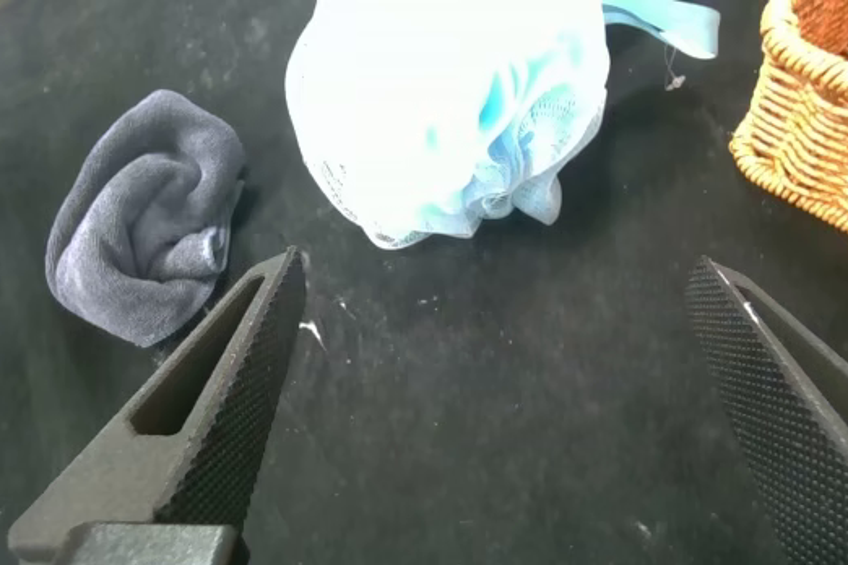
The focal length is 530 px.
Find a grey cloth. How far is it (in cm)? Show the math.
Location: (137, 257)
Endpoints: (97, 325), (207, 112)
Span in pixels = √((207 − 97)² + (325 − 112)²) = 240 px
Actual span ≈ 12.7 cm
Depth = focal length × actual span ÷ span in pixels = 530 × 12.7 ÷ 240 = 28.0 cm
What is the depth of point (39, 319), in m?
0.316
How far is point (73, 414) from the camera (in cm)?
27.8
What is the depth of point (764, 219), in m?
0.219
